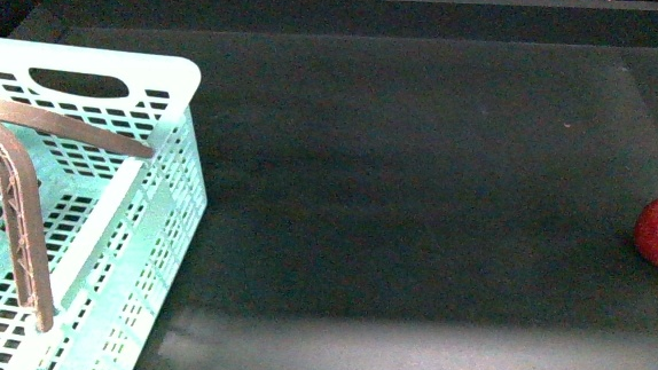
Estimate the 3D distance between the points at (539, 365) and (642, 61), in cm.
65.7
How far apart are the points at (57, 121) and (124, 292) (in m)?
0.185
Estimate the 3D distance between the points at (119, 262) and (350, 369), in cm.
24.3
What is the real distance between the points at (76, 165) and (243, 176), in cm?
21.8
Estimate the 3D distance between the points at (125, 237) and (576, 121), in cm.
59.2
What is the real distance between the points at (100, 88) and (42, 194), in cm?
22.0
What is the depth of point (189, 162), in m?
0.486
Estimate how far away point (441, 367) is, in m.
0.458
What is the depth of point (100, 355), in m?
0.372
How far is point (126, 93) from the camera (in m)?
0.475
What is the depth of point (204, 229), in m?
0.530
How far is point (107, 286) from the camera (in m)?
0.362
